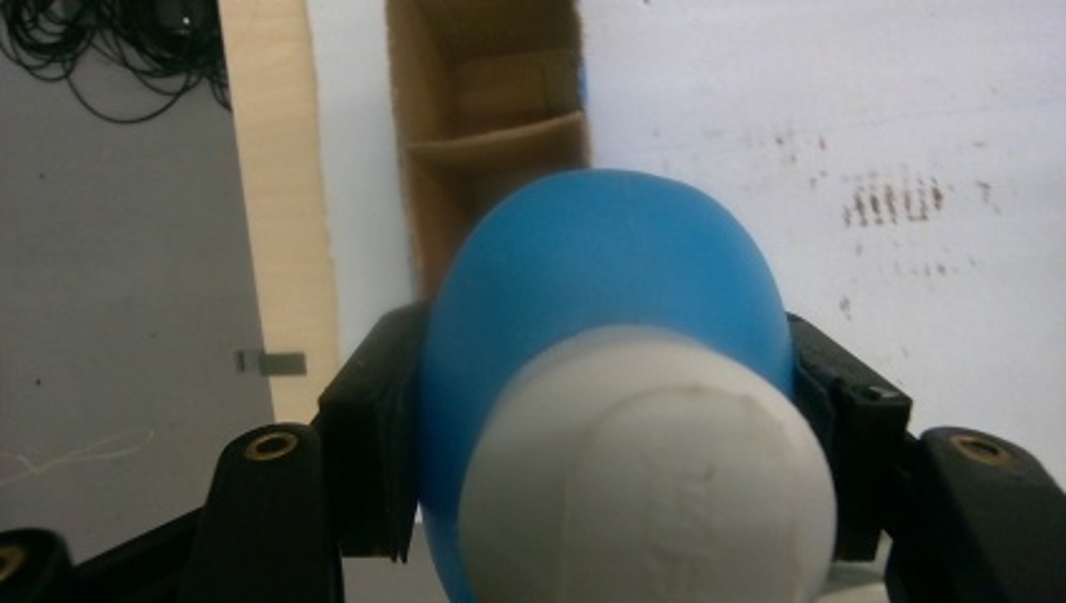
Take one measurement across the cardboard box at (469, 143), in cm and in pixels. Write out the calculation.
Actual span ~ 9.5 cm
Edges: (400, 148), (583, 137)
Span in pixels = sqrt((583 - 400)**2 + (148 - 137)**2) = 183 px
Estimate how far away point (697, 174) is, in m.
0.429
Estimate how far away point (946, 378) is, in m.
0.422
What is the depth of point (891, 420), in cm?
7.2
